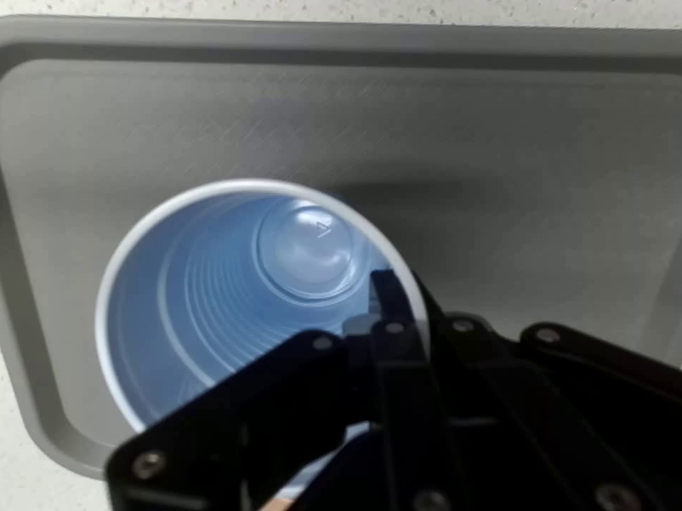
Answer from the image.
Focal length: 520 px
depth reading for the point at (238, 124):
26 cm.
the point at (396, 323) z-depth:
13 cm.
the point at (38, 462) z-depth:
37 cm.
larger camera distance the point at (40, 473) or the point at (332, 105):
The point at (40, 473).
distance from camera to the point at (6, 263):
28 cm.
